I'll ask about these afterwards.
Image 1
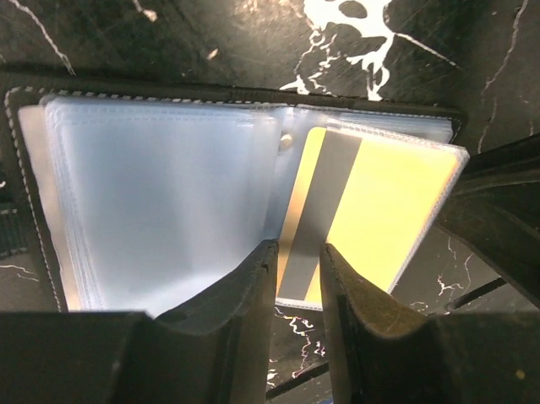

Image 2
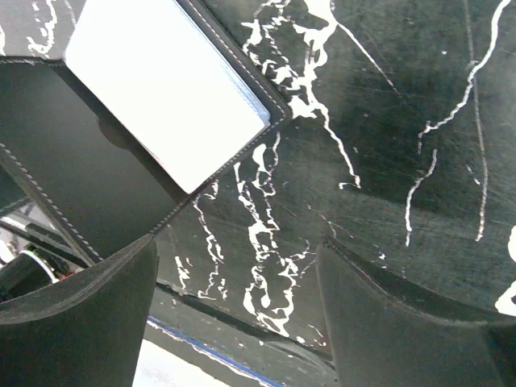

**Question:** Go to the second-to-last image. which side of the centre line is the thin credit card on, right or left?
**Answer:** Right

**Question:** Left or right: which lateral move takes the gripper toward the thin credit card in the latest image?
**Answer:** Left

